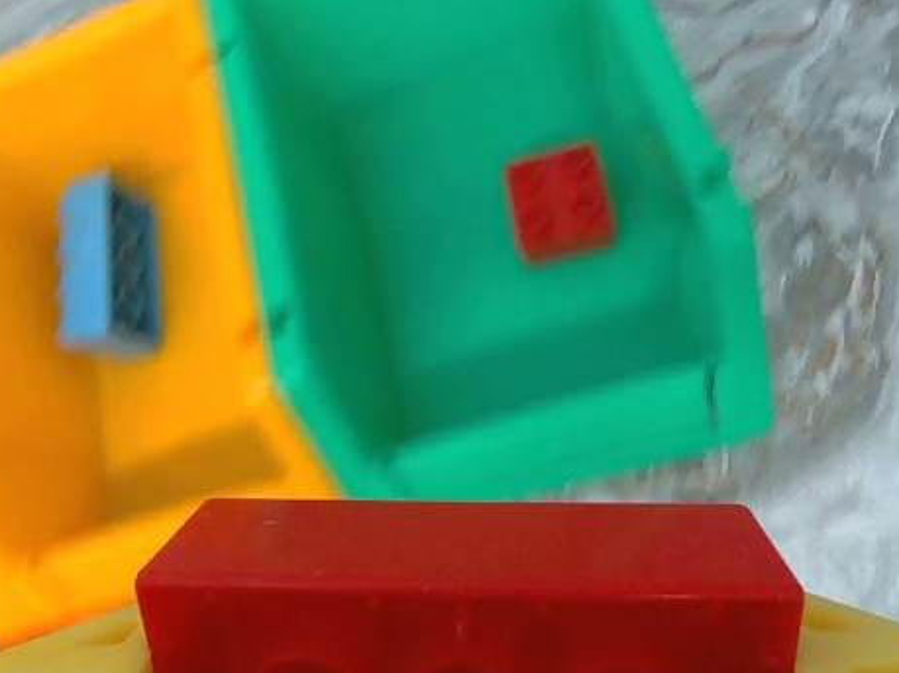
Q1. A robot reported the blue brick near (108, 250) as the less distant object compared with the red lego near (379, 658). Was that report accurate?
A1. no

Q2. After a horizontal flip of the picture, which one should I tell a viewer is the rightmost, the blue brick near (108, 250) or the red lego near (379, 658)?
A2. the blue brick

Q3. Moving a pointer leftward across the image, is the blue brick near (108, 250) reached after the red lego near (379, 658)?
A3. yes

